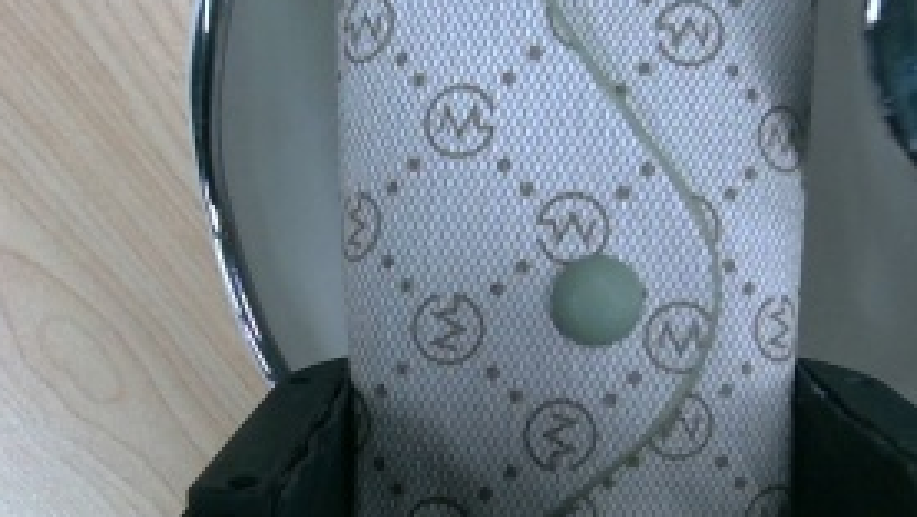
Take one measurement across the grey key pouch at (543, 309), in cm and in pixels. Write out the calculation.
Physical span ≈ 4.9 cm
Endpoints: (349, 309), (796, 309)
Span in the image = 796 - 349 = 447 px
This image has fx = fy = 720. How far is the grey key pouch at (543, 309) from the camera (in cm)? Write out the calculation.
Distance from the camera = focal length * physical span / span in the image = 720 * 4.9 / 447 = 7.9 cm
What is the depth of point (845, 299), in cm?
12.3
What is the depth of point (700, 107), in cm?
7.7
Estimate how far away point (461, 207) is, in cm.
7.5
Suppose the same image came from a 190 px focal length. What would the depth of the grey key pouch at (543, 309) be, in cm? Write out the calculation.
Distance from the camera = focal length * physical span / span in the image = 190 * 4.9 / 447 = 2.1 cm
